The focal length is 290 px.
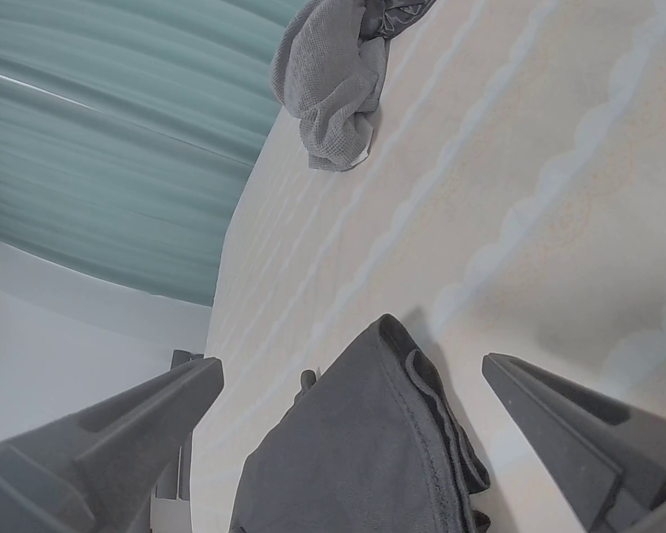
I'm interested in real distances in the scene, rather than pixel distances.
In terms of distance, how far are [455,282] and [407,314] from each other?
4.0 cm

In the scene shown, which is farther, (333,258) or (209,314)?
(209,314)

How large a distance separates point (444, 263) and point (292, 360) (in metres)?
0.218

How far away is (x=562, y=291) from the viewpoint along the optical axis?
0.315ft

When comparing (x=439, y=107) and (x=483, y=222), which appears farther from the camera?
(x=439, y=107)

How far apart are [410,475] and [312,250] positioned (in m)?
0.253

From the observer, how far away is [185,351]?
2.370 m

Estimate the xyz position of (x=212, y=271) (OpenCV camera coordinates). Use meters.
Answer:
(-1.026, 0.063, 2.367)

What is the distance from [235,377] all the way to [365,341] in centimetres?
45.4

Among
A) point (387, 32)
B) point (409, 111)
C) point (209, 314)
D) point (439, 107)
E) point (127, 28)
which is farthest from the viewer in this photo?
point (209, 314)

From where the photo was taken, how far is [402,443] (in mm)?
139

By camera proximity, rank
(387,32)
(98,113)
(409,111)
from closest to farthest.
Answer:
(409,111) < (387,32) < (98,113)

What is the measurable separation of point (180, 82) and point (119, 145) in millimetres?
592

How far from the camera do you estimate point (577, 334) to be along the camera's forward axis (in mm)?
87

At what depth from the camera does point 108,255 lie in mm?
2050

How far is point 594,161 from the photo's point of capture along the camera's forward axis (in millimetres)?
87

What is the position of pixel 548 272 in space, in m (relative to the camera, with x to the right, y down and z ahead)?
(0.090, 0.005, 0.103)

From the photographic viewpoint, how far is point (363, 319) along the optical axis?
21.7 centimetres

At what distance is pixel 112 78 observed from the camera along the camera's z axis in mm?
1087

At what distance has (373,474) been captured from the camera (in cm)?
15.1

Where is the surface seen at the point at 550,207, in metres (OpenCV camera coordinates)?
(0.096, -0.023, 0.105)

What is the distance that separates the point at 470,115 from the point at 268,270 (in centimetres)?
40.7

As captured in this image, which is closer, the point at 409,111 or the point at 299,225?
the point at 409,111
